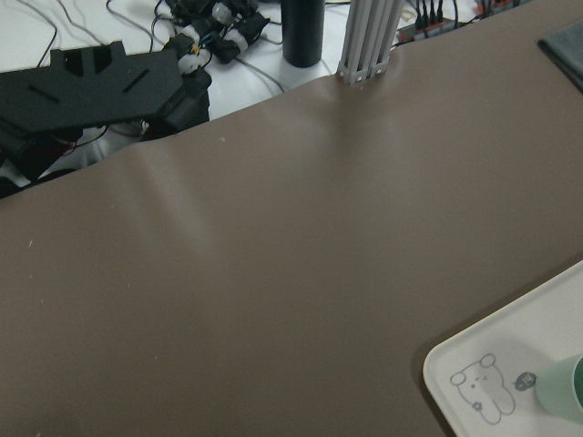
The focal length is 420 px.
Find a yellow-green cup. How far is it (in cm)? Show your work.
Location: (559, 382)
Opposite edges: (558, 361), (558, 416)
Span in pixels = 416 - 361 = 55 px
Actual span ≈ 5.7 cm
Depth = focal length * actual span / span in pixels = 420 * 5.7 / 55 = 43.5 cm
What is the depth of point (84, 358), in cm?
45.4
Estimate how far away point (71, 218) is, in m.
0.50
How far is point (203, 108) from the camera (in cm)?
57.0
